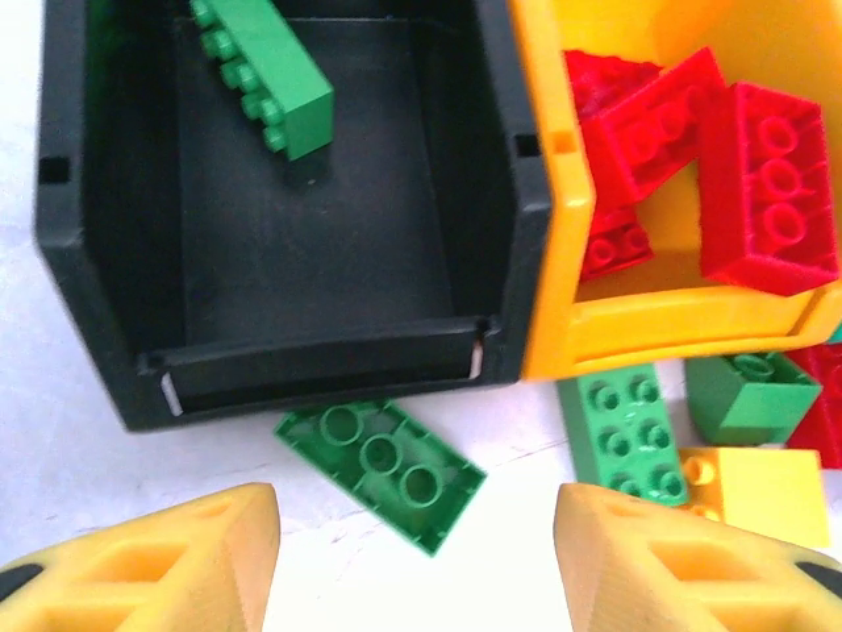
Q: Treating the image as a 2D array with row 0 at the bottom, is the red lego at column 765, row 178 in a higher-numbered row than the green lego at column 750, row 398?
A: yes
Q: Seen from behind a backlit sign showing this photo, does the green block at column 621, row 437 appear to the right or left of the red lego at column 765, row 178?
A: right
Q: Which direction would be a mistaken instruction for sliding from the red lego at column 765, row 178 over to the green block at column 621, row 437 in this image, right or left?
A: right
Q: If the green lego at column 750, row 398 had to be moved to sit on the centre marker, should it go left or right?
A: left
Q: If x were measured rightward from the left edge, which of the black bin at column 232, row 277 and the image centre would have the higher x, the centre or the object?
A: the centre
